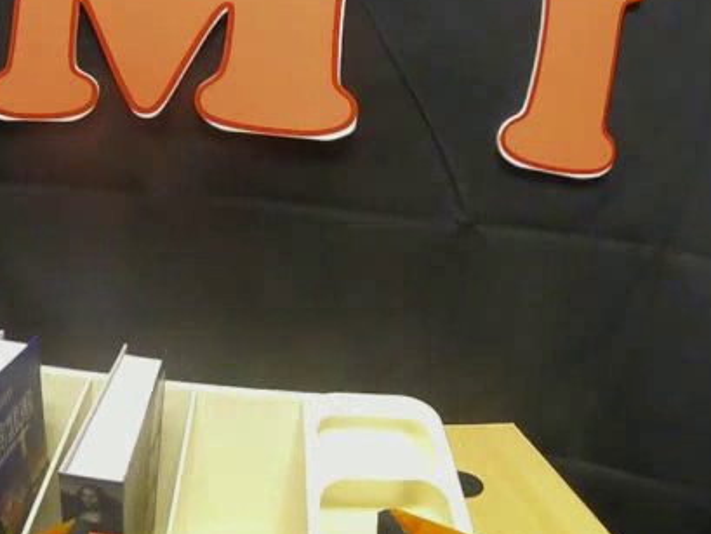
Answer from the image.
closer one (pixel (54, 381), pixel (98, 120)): Pixel (54, 381).
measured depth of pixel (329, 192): 0.52 metres.
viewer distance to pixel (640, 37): 0.53 metres.
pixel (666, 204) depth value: 0.60 metres.
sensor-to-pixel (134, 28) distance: 0.42 metres.
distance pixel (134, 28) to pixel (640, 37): 0.54 metres.
